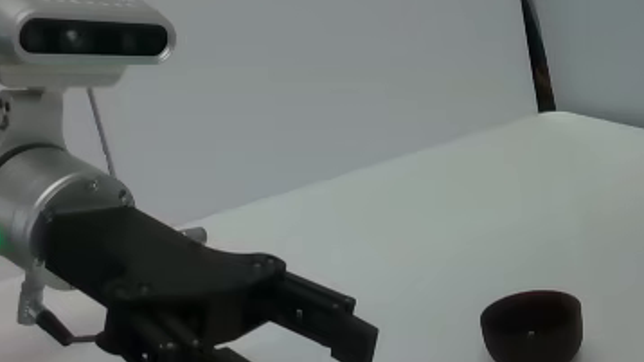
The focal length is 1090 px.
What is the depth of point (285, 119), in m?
0.938
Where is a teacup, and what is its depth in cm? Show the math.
Location: (533, 330)
Opposite edges: (483, 334), (581, 334)
Size in the image = 581 - 483 = 98 px
Physical size ≈ 4.8 cm
Distance = focal length · physical size / size in the image = 1090 · 4.8 / 98 = 53.4 cm
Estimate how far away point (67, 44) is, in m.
0.508
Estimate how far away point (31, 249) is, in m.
0.503
